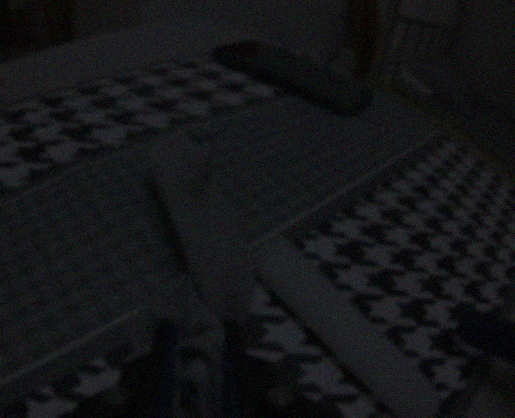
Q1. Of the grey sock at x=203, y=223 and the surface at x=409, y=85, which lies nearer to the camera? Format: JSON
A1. {"estimate": "grey sock at x=203, y=223"}

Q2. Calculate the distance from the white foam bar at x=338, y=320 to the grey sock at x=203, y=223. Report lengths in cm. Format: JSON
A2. {"estimate_cm": 7.2}

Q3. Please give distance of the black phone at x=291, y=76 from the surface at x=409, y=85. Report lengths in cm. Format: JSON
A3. {"estimate_cm": 114.6}

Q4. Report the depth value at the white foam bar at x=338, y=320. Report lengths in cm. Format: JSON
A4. {"estimate_cm": 13.3}

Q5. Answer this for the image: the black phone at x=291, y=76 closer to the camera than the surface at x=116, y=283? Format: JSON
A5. {"estimate": false}

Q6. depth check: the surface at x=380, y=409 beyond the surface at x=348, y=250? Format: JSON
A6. {"estimate": false}

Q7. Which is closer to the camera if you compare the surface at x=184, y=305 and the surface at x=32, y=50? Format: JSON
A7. {"estimate": "surface at x=184, y=305"}

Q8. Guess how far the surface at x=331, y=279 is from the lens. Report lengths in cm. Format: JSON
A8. {"estimate_cm": 16.0}

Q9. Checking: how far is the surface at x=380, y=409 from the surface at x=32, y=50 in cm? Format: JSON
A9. {"estimate_cm": 349.1}

